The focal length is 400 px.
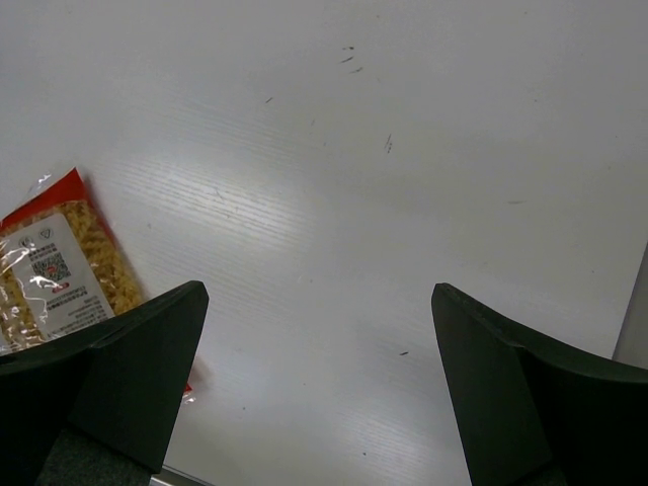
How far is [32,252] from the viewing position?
1.071 feet

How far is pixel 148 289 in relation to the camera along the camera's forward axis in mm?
360

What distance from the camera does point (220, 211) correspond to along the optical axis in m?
0.360

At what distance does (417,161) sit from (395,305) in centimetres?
12.7

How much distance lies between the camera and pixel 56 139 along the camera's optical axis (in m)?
0.378

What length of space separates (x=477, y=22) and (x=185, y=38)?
0.271 m

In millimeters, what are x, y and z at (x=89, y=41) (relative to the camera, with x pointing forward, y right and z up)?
(383, -238, 194)

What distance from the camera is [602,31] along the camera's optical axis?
344mm

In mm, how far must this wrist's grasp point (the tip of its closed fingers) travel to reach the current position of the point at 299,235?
207

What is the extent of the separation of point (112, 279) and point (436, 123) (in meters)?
0.317

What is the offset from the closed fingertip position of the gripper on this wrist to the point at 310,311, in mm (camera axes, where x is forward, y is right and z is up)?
(199, -14, -43)

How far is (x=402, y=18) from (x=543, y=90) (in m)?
0.141

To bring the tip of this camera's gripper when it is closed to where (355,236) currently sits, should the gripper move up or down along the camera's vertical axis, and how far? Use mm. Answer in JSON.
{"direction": "up", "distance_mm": 22}

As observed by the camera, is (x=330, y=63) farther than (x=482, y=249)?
Yes

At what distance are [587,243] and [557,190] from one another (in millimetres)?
51

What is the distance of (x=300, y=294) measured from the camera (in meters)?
0.350

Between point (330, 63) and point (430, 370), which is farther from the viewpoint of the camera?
point (330, 63)

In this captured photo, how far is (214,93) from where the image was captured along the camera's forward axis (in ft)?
1.211

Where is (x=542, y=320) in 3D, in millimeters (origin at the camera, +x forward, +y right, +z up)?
(332, 176, -68)

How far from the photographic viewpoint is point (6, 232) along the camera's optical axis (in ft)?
1.087

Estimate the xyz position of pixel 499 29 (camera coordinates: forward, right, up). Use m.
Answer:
(0.352, 0.149, 0.188)

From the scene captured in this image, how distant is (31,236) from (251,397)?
23.1 cm

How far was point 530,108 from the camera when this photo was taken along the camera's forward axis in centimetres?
34.5

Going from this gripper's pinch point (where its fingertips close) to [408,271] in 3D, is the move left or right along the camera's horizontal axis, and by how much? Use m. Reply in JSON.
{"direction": "right", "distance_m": 0.071}
